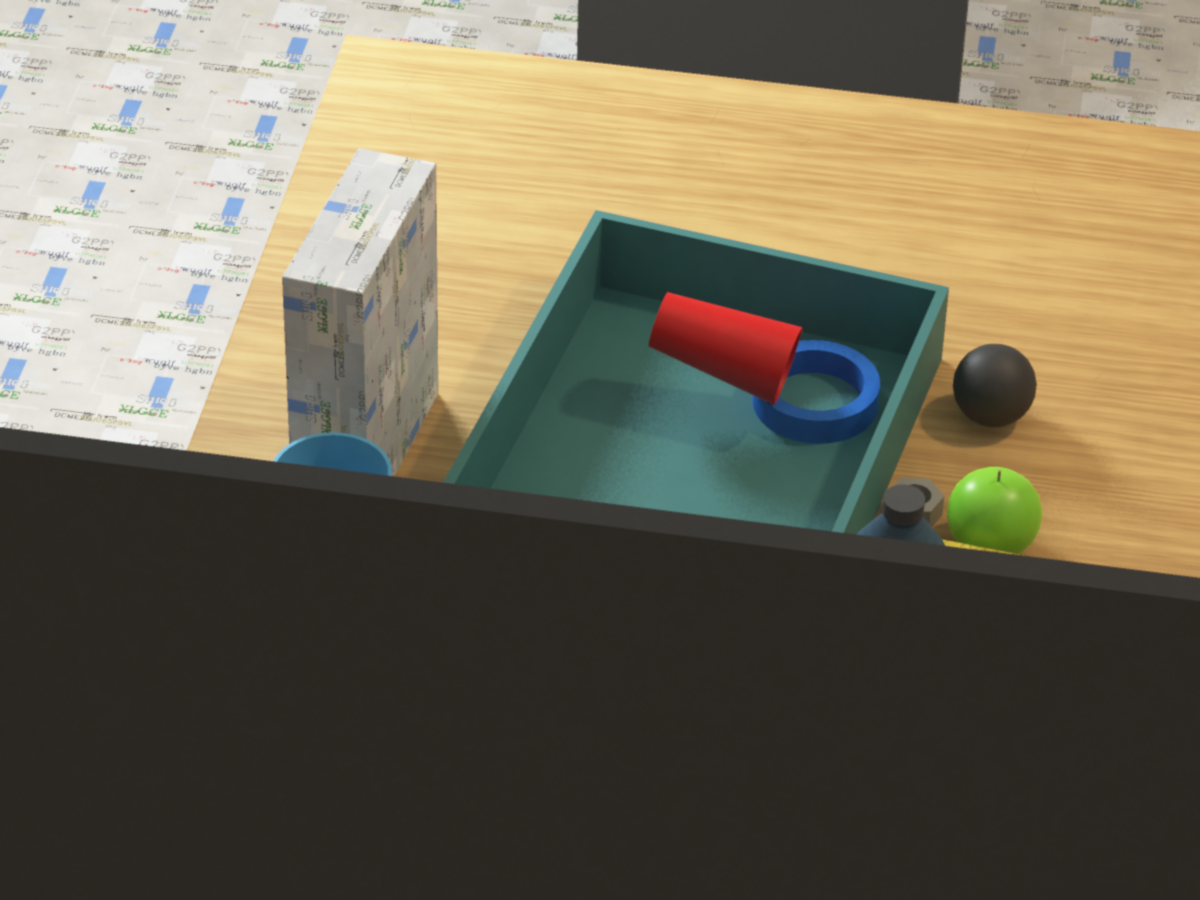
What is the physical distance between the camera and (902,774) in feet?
7.630

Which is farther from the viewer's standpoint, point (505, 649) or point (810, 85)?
point (810, 85)

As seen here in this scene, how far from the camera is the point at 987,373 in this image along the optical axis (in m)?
3.014

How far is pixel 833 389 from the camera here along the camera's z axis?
308.4 centimetres

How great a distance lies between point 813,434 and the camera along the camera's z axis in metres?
3.027

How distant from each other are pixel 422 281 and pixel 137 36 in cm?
204.3

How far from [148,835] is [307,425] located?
510 mm

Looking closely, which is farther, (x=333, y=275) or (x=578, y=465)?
(x=578, y=465)

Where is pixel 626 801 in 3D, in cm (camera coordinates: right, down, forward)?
(1.7, 21.9, 238.1)

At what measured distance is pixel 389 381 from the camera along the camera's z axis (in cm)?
292.4

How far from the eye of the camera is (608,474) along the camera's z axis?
9.840ft

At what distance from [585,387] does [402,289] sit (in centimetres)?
23.4

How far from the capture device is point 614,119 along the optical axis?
3365mm

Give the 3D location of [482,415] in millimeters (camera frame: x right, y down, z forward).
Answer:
(-90, -27, 2939)

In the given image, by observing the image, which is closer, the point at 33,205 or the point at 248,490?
the point at 248,490

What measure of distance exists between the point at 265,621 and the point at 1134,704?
0.527m

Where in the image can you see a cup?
[727,344]

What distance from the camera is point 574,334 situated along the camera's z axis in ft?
10.272
